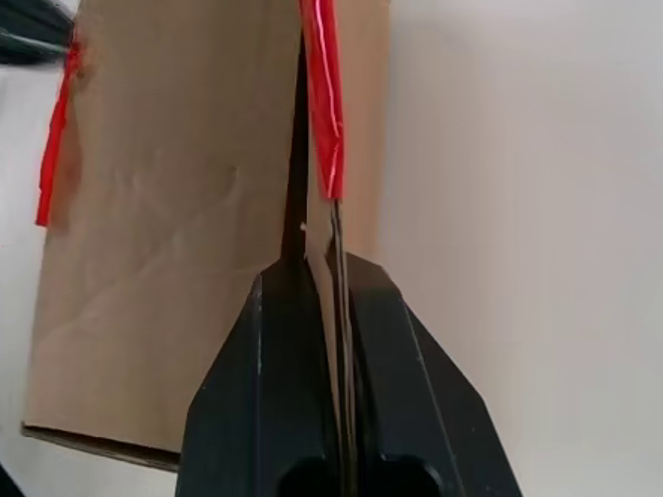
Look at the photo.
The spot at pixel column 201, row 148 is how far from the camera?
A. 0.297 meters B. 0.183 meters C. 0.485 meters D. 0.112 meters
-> D. 0.112 meters
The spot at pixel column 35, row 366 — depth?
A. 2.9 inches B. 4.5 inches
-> B. 4.5 inches
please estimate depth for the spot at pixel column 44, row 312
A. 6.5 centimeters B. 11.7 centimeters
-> B. 11.7 centimeters
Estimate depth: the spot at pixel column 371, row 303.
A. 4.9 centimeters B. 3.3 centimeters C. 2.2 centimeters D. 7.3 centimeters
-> D. 7.3 centimeters
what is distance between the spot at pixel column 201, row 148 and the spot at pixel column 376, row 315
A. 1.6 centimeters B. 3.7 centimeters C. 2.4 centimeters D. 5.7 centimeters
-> D. 5.7 centimeters
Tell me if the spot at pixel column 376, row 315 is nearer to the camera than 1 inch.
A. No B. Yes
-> A. No
